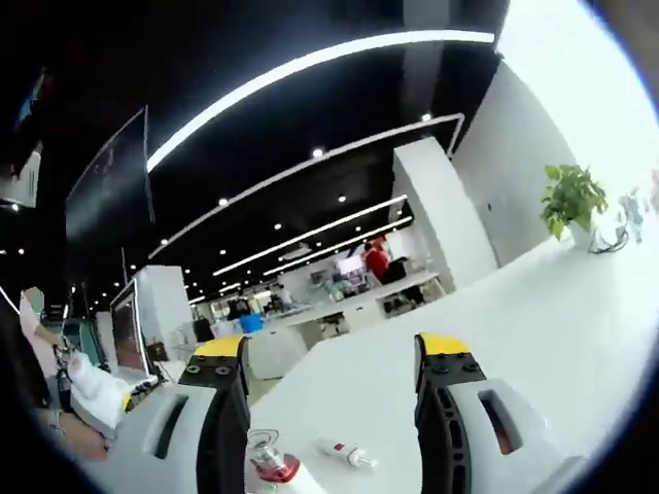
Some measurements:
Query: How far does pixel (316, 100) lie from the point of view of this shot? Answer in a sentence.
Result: In camera coordinates, pixel (316, 100) has a depth of 76.3 inches.
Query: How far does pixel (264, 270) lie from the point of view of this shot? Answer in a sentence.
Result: In camera coordinates, pixel (264, 270) has a depth of 200.1 inches.
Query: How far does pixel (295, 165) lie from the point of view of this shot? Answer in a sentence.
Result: In camera coordinates, pixel (295, 165) has a depth of 113.3 inches.
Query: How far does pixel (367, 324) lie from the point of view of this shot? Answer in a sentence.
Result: In camera coordinates, pixel (367, 324) has a depth of 91.3 inches.
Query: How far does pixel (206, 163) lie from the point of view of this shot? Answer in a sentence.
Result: In camera coordinates, pixel (206, 163) has a depth of 88.6 inches.
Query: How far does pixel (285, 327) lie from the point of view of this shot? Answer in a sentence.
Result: In camera coordinates, pixel (285, 327) has a depth of 103.0 inches.
